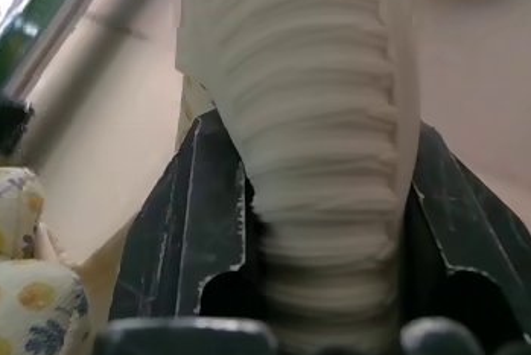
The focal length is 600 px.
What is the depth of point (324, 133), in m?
0.07
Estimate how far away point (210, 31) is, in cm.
7.6
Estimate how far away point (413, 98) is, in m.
0.07
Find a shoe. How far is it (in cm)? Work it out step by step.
Pixel: (294, 31)
Edges: (220, 112), (417, 105)
Size in pixels = √((417 − 220)² + (112 − 105)²) = 197 px
Actual size ≈ 2.3 cm
Distance from the camera = focal length × actual size ÷ size in pixels = 600 × 2.3 ÷ 197 = 7.0 cm
